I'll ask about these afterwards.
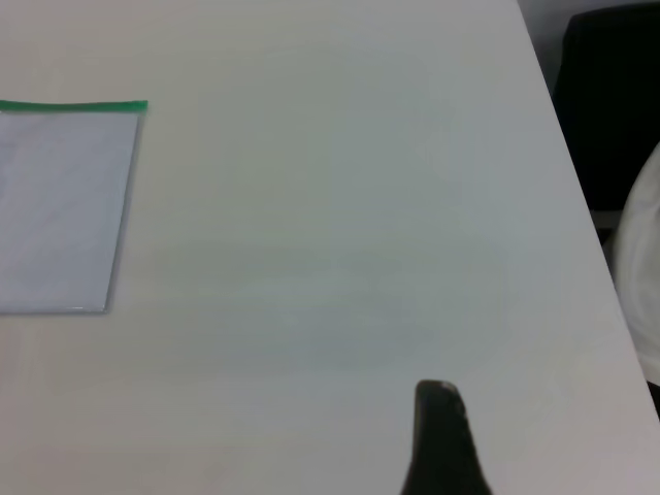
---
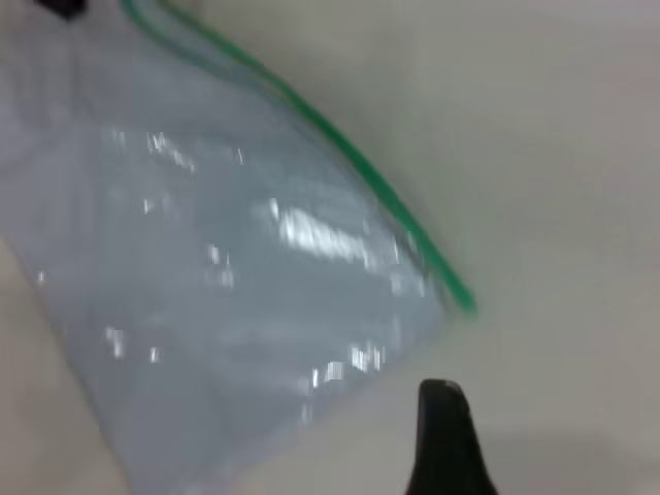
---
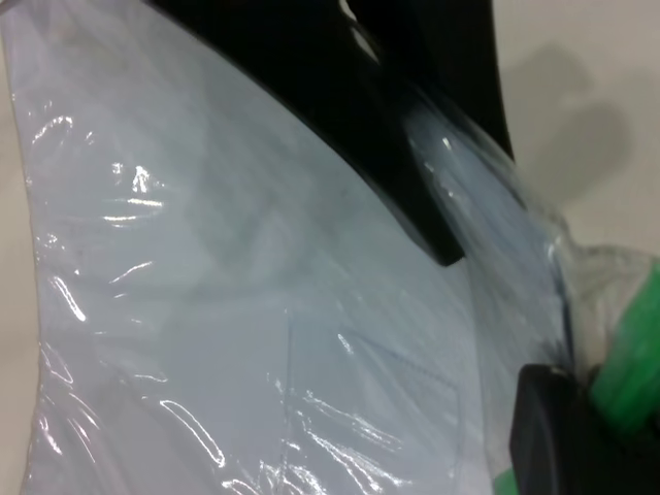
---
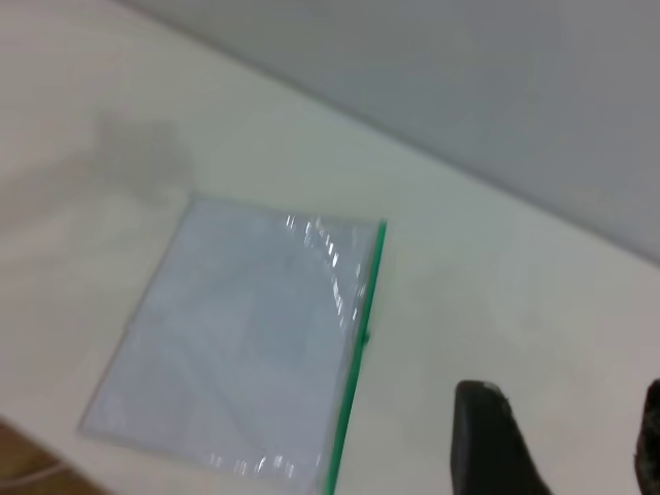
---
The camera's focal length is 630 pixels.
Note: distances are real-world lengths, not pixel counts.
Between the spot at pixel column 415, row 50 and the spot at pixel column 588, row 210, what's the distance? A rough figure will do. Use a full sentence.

A straight line from the spot at pixel column 415, row 50 to the spot at pixel column 588, row 210 would be 27 centimetres long.

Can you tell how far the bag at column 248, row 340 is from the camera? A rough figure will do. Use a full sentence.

Relative to the camera, the bag at column 248, row 340 sits at a depth of 65 centimetres.

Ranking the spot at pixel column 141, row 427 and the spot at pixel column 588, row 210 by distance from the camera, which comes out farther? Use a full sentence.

Of the spot at pixel column 141, row 427 and the spot at pixel column 588, row 210, the one with the larger depth is the spot at pixel column 588, row 210.

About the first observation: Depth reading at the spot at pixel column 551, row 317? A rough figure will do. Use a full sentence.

The spot at pixel column 551, row 317 lies at roughly 44 centimetres from the camera.

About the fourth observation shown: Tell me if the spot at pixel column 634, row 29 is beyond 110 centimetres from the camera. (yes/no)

No.

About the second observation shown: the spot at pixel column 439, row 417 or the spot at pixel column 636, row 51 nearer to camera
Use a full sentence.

Looking at the spot at pixel column 439, row 417 and the spot at pixel column 636, row 51, the camera sits closer to the spot at pixel column 439, row 417.

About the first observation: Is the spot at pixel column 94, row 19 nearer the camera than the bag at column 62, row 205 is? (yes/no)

No.

